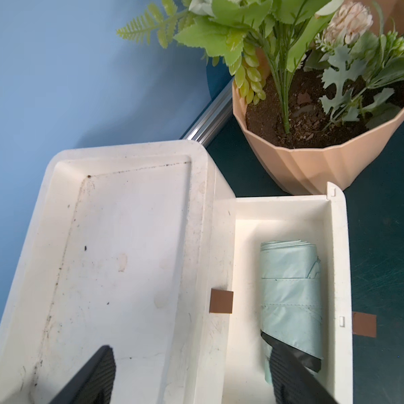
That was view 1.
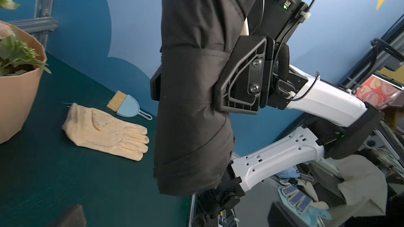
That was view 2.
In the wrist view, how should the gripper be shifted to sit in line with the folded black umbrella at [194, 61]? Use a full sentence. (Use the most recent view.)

Lining the jaws up with the folded black umbrella at [194, 61] requires a translation of 10 mm to the right and 51 mm up.

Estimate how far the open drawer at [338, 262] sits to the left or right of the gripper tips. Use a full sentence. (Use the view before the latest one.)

The left/right displacement of the open drawer at [338, 262] relative to the tool tip is 145 mm to the right.

